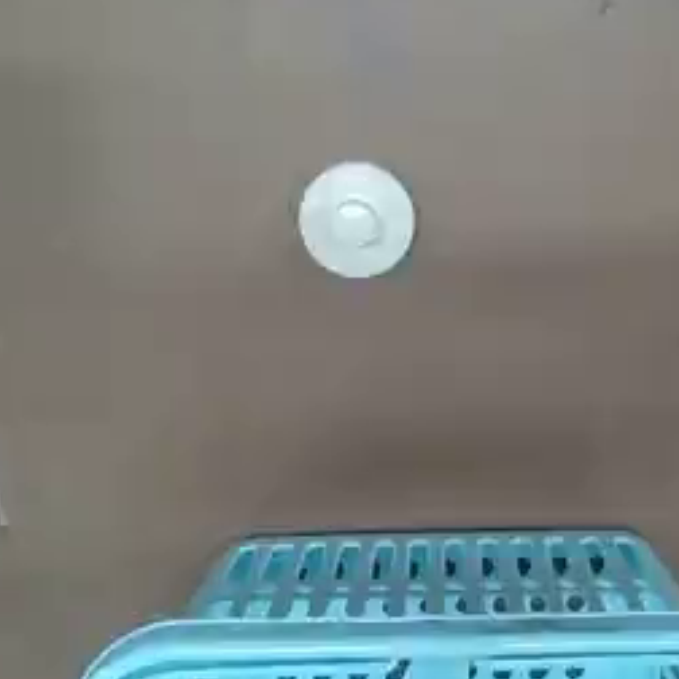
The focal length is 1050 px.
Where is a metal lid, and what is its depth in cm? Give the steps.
Pixel: (359, 216)
Edges: (297, 220), (416, 220)
Size in pixels = 416 − 297 = 119 px
Physical size ≈ 6.2 cm
Depth = focal length × physical size ÷ size in pixels = 1050 × 6.2 ÷ 119 = 54.7 cm
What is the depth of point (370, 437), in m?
0.586
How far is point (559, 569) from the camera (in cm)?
56.2
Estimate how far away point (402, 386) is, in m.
0.578
